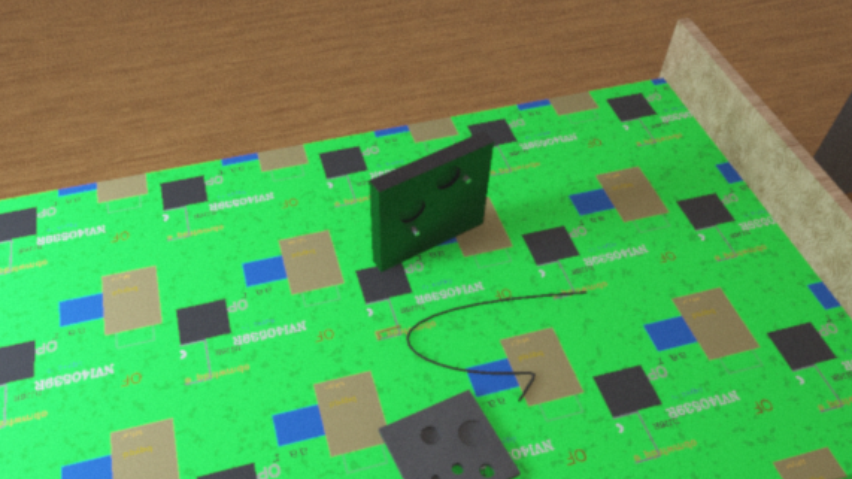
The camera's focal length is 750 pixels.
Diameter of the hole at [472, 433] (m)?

0.036

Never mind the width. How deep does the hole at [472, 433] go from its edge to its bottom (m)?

0.005

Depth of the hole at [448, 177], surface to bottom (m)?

0.007

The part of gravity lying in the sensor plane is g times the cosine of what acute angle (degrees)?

49

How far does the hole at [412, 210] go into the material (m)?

0.005

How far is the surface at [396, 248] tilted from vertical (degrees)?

0

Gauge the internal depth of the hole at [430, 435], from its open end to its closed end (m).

0.007

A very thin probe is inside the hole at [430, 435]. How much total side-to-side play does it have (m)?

0.025

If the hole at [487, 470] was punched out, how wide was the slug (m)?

0.019

